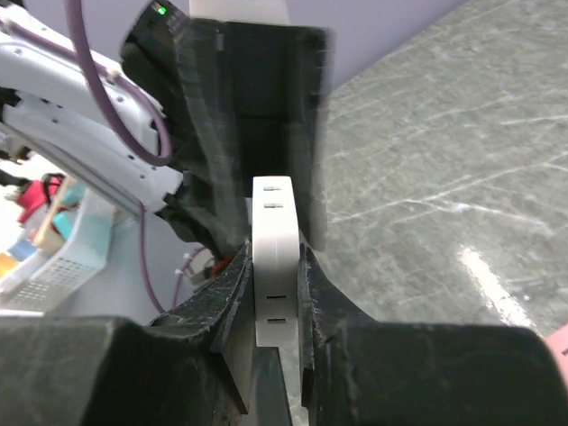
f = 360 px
Operator: Which of the surface at (125, 295) and the surface at (237, 275) is at the front, depth-wise?
(a) the surface at (125, 295)
(b) the surface at (237, 275)
Robot: (b)
Operator: Need to know the nearer one: the surface at (145, 389) or the surface at (270, 194).
(a) the surface at (270, 194)
(b) the surface at (145, 389)
Robot: (b)
Operator: In this picture, how far from the camera is the surface at (396, 281)?
(a) 388 mm
(b) 631 mm
Robot: (a)
